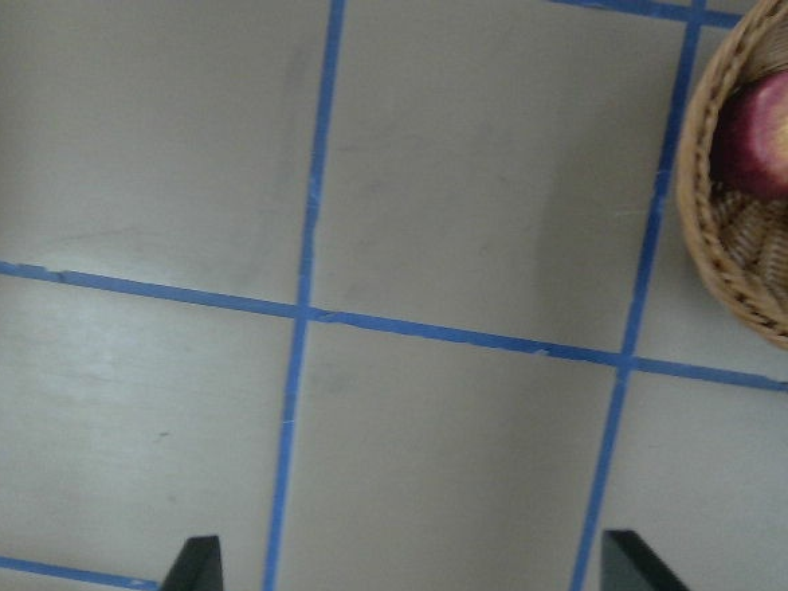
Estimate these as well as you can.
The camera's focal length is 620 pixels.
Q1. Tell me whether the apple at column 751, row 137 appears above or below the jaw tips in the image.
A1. above

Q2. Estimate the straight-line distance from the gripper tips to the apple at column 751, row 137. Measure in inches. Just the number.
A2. 14.4

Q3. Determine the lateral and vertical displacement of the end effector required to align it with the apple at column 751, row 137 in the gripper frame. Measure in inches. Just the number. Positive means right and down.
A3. [9.0, -5.9]

